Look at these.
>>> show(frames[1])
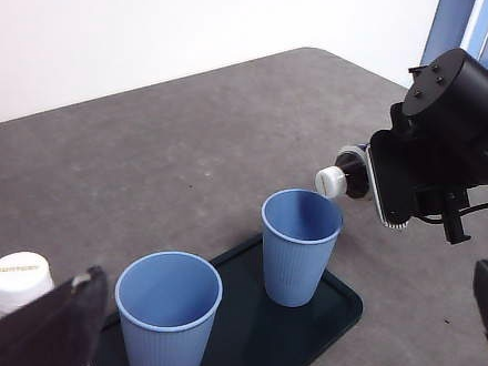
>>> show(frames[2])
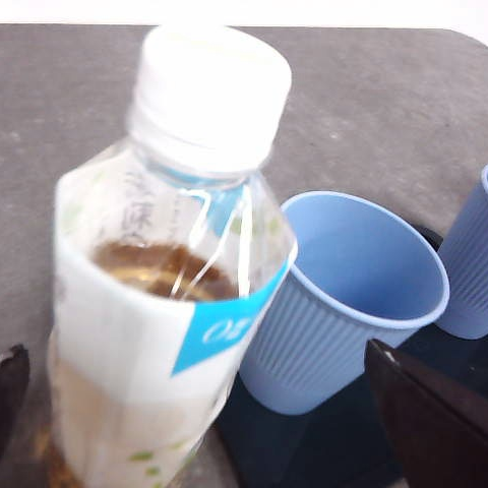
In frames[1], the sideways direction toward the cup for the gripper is left.
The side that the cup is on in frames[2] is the right.
